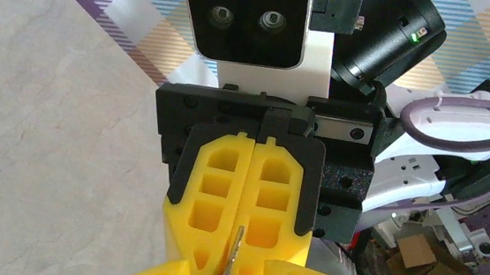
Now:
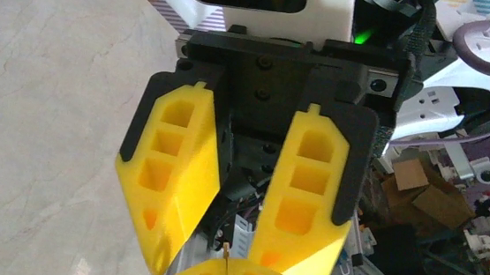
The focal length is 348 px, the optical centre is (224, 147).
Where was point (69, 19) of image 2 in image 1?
[82, 97]
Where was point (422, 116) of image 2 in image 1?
[405, 182]
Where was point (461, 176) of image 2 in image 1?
[460, 249]
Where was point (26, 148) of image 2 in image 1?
[33, 211]
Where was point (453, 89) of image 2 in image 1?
[431, 160]
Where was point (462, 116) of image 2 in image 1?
[443, 181]
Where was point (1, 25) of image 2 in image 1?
[23, 101]
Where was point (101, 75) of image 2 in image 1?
[107, 146]
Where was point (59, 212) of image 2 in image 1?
out of view
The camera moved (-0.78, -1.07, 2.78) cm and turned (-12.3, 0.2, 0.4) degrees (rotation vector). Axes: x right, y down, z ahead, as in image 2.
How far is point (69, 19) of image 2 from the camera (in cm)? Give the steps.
Match in image 1: (82, 97)
Lens distortion: small
Corrected for the turn = (82, 97) rotated by (12.3, -0.2, -0.4) degrees = (72, 18)
Disparity in x = 72 - 69 = 3 px, too small to triangulate
Depth by eye ≈ 44.3 cm
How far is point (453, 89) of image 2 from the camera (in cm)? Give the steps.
Match in image 1: (431, 160)
Lens distortion: small
Corrected for the turn = (431, 160) rotated by (12.3, -0.2, -0.4) degrees = (432, 83)
Disparity in x = 432 - 453 = -21 px
Pixels from centre = 432 - 224 = 208 px
Depth = (focal length * move right - pixels from centre * move ahead) / disparity = (348 * (-0.78) - 208 * 2.78) / (-21) = (-271.44 - 578.24) / (-21) = -849.68 / (-21) = 40.5 cm
